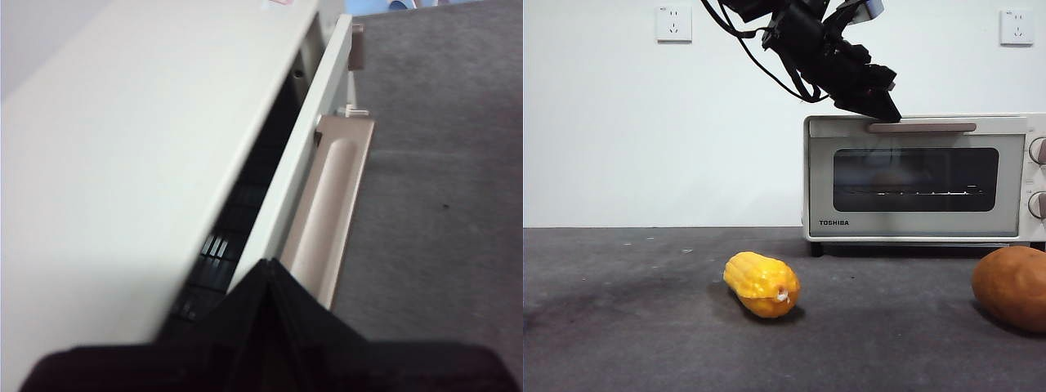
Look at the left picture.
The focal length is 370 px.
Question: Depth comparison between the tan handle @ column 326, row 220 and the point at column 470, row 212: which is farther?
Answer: The point at column 470, row 212

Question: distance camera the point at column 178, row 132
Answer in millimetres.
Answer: 182 mm

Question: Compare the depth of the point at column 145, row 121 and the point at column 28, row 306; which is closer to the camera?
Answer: The point at column 28, row 306

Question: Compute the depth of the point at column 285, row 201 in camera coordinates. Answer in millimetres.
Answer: 147 mm

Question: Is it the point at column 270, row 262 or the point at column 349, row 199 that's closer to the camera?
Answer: The point at column 270, row 262

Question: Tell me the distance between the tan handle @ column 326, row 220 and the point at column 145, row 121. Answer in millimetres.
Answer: 109 mm

